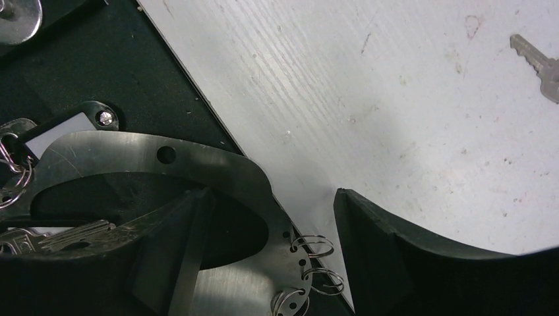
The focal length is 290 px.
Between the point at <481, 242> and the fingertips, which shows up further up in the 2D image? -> The fingertips
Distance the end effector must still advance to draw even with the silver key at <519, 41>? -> 7.2 cm
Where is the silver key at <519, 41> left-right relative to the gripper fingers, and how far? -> Right by 14.1 cm
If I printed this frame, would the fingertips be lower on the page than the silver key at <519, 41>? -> Yes
